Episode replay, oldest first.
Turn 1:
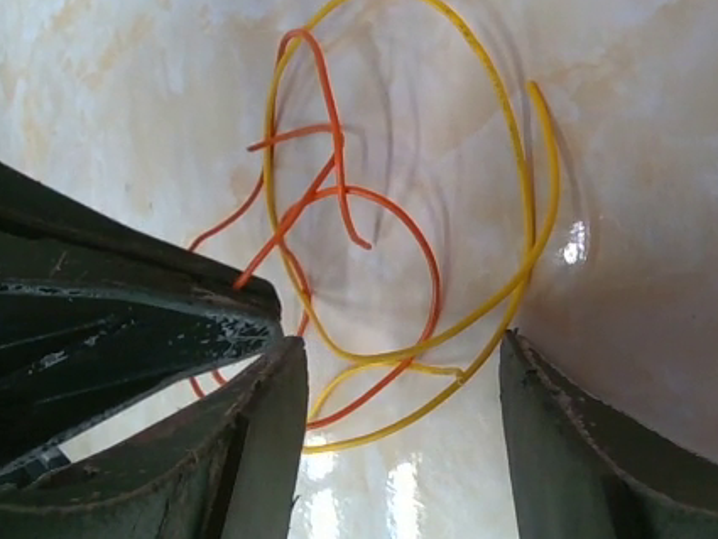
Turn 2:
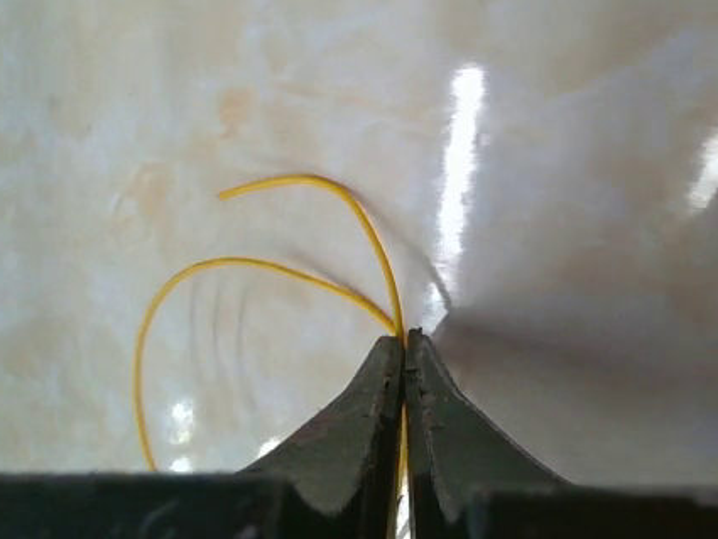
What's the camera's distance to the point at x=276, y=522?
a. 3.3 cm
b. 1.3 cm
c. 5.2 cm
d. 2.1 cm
a

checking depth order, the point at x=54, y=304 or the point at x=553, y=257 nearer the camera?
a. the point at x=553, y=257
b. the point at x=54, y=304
a

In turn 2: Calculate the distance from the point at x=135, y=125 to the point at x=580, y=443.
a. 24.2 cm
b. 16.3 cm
b

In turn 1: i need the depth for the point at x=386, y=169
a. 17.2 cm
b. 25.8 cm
a

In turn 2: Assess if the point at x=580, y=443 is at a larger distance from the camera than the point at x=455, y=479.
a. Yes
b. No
a

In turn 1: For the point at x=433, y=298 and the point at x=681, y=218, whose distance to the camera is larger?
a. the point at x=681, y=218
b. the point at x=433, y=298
b

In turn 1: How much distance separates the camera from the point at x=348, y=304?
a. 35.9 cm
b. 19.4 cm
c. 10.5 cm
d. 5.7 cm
b

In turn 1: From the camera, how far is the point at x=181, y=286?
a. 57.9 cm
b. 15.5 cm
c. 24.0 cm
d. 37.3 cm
b

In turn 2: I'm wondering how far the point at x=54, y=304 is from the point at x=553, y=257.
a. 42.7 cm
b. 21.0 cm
b

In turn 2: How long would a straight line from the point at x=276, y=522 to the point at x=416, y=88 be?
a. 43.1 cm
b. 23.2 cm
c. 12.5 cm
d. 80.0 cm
c

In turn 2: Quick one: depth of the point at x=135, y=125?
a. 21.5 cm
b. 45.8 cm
a

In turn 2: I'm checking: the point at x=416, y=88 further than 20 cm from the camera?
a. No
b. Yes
a

